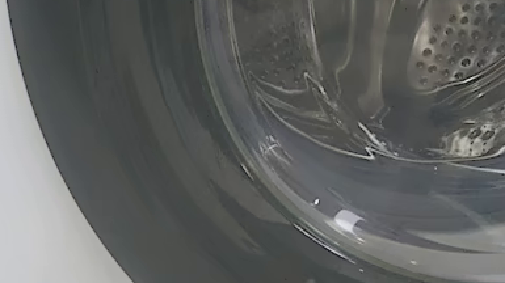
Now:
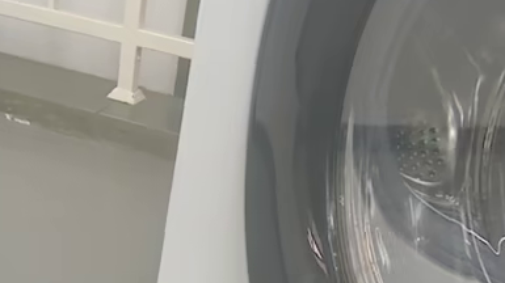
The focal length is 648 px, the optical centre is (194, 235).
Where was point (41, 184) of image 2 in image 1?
out of view
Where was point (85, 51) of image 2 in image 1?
out of view
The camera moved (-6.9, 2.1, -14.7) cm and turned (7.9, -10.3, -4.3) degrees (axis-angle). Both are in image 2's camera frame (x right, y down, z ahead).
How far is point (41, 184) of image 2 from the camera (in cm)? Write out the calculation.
In image 1: out of view, so can't triangulate
Depth by eye ≈ 127.7 cm
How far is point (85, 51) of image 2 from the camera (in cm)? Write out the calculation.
In image 1: out of view, so can't triangulate
Depth by eye ≈ 165.5 cm
